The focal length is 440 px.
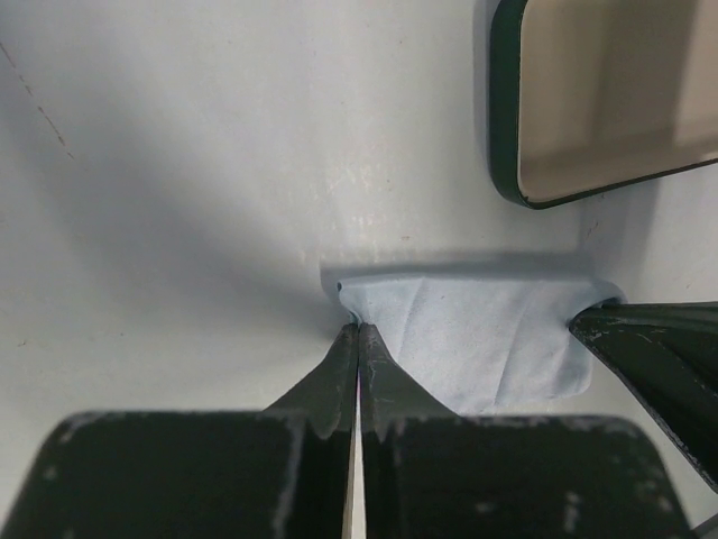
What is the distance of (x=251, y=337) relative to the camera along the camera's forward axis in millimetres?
137

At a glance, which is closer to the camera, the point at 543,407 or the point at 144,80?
the point at 144,80

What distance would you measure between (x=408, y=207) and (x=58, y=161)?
97 millimetres

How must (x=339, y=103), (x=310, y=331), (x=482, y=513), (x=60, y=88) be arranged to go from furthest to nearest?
1. (x=310, y=331)
2. (x=339, y=103)
3. (x=60, y=88)
4. (x=482, y=513)

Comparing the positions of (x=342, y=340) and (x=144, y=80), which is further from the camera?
(x=342, y=340)

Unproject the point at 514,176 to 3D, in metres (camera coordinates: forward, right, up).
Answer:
(0.142, 0.049, 0.031)

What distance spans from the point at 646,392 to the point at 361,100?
15.5 centimetres

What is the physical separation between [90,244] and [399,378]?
0.08 meters

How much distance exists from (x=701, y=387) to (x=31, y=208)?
21.0cm

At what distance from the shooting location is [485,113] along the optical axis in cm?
14.4

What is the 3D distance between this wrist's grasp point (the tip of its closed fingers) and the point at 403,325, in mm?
18

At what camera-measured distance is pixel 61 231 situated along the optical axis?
107 mm

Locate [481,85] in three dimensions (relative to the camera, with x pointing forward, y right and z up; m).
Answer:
(0.140, 0.038, 0.060)

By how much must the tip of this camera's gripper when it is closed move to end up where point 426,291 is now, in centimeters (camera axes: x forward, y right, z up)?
(0.7, 2.5, 1.1)

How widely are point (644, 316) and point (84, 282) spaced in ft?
0.62

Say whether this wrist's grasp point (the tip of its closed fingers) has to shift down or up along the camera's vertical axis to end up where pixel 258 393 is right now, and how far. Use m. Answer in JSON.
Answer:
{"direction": "down", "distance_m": 0.022}

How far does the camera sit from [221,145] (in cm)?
11.5

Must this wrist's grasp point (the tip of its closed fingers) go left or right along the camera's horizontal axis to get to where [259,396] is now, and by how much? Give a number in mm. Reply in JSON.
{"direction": "left", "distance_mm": 33}

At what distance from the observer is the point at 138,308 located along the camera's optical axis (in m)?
0.12

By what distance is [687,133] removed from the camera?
188 millimetres

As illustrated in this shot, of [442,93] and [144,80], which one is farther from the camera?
[442,93]

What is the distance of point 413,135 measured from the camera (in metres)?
0.14

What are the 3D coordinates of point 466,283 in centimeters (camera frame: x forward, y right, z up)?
(16.2, 3.8, -0.4)

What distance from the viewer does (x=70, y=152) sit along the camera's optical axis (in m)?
0.10

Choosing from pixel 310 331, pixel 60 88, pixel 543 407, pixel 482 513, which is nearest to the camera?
pixel 482 513

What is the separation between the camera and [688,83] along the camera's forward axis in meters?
0.18

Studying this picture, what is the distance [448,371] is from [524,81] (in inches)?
4.30
